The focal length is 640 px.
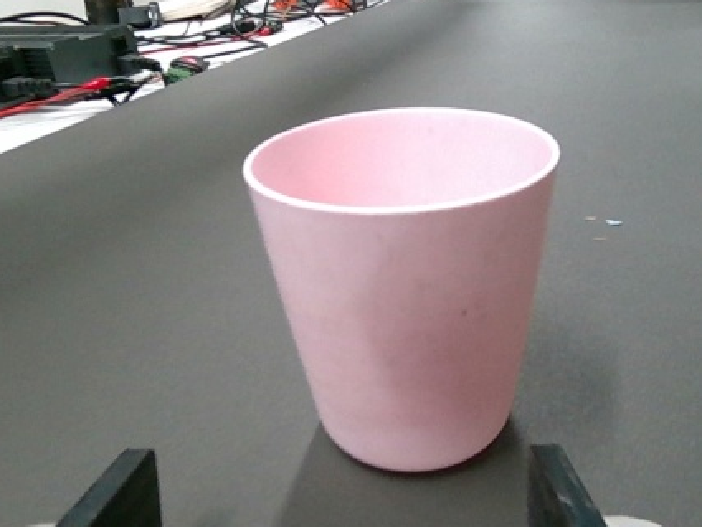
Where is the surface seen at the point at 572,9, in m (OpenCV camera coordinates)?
(0.334, -0.385, 0.938)

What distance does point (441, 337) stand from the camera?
0.143m

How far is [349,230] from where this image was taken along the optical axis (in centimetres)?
12.8

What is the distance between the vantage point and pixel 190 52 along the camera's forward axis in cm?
88.1

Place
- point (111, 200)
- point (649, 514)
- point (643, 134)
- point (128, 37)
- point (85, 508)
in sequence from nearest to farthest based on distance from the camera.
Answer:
point (85, 508), point (649, 514), point (111, 200), point (643, 134), point (128, 37)

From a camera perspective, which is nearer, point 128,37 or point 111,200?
point 111,200

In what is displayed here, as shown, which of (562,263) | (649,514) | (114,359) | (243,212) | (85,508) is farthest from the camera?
(243,212)

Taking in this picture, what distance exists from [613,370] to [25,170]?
40.3 centimetres

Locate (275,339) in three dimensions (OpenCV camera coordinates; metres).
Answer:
(-0.027, 0.027, 0.236)

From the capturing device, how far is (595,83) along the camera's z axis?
0.529 metres

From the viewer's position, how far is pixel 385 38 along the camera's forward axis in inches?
31.95

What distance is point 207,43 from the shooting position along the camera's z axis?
0.930m

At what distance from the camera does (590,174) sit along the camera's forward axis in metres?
0.349

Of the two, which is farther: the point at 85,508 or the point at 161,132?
the point at 161,132

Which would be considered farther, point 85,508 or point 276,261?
point 276,261

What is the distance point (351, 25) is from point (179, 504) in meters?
0.877

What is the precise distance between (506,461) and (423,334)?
0.056 m

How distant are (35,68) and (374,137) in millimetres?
570

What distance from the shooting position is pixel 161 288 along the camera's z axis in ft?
0.914

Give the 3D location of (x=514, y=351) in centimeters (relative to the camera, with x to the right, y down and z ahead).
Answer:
(4.2, 2.2, 16.2)

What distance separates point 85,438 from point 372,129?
127mm

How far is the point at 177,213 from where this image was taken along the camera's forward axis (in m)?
0.350

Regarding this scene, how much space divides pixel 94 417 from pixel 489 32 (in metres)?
0.724
